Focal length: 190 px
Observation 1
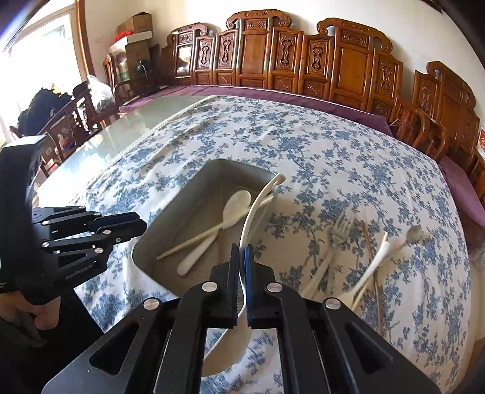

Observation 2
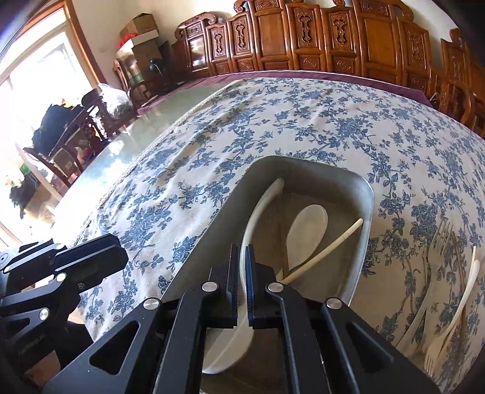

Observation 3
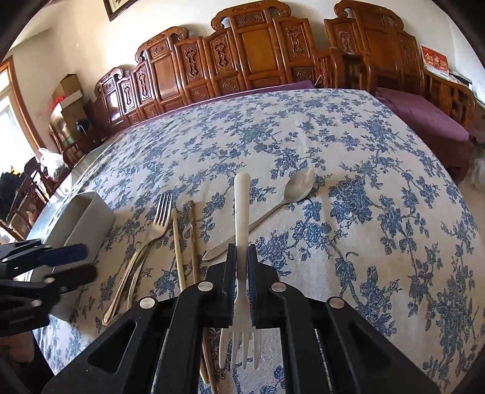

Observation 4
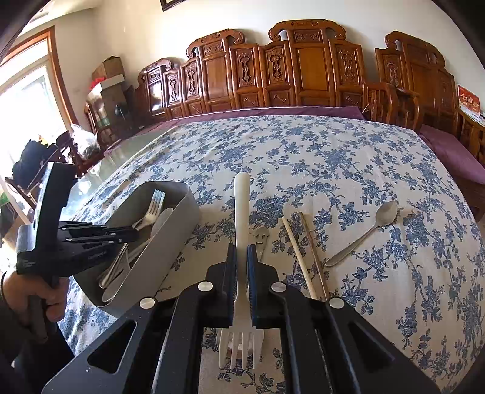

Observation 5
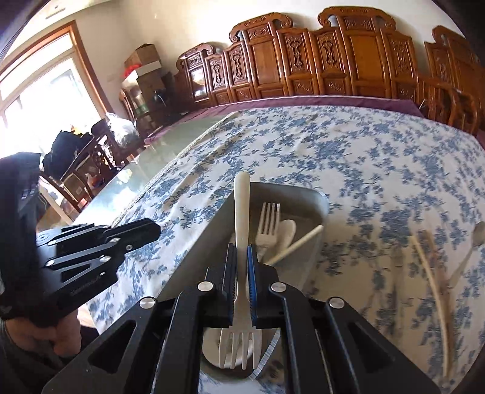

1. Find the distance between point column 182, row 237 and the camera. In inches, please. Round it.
11 in
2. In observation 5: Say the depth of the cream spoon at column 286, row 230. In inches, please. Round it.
8 in
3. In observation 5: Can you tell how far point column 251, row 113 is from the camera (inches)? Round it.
25 in
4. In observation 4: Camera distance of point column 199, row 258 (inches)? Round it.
9 in
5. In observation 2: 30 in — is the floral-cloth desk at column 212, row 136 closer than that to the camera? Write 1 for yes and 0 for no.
1
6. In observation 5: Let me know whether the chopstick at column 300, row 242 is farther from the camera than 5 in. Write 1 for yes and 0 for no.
1
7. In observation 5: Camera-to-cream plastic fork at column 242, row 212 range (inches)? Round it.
5 in
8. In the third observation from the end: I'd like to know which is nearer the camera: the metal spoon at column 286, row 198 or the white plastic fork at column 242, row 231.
the white plastic fork
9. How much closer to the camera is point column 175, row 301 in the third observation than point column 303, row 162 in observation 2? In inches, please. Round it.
4 in
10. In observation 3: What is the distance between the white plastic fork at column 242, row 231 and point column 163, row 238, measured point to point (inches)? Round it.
4 in
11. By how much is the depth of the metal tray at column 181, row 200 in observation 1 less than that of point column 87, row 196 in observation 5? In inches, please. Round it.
30 in
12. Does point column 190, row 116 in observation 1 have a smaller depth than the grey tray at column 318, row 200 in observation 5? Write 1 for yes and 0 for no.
0
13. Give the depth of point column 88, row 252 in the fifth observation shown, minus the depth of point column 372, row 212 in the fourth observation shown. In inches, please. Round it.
-5 in
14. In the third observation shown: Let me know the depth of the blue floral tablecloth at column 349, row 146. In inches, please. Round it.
9 in
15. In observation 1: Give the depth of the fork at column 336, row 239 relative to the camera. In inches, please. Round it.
10 in
